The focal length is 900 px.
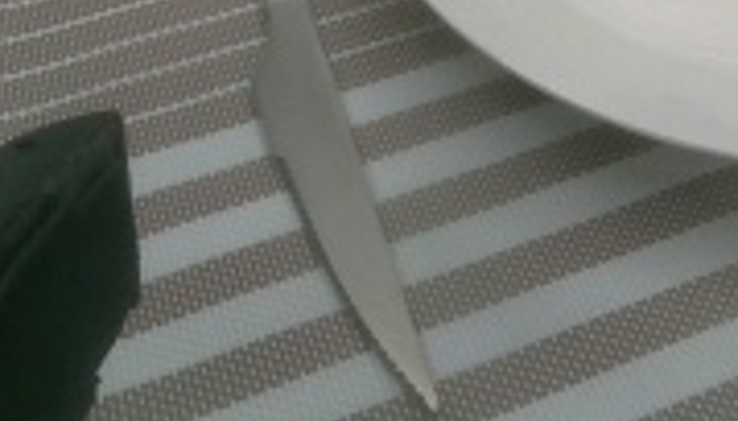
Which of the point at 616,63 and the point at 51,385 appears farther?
the point at 616,63

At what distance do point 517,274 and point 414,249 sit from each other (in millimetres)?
24

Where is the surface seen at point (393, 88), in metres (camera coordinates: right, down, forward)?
(0.007, -0.032, 0.232)

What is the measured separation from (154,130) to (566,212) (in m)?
0.105

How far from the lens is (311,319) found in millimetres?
203

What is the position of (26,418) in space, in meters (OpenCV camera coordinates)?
(-0.028, 0.017, 0.077)

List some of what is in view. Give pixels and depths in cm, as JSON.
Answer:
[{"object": "silver knife", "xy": [303, 72], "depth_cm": 23.2}]

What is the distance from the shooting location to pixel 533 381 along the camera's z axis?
7.66 inches

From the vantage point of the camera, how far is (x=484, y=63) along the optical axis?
0.768 feet

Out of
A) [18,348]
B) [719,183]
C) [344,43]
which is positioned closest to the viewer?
[18,348]

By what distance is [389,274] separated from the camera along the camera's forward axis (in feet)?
0.673

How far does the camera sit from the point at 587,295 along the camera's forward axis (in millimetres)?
203

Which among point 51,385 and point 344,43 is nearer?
point 51,385

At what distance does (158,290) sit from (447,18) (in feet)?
0.295

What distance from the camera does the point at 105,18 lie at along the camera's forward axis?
0.246 m

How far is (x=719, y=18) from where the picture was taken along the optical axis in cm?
23.1

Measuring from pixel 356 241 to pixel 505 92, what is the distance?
0.057 meters

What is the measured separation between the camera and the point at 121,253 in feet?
0.308
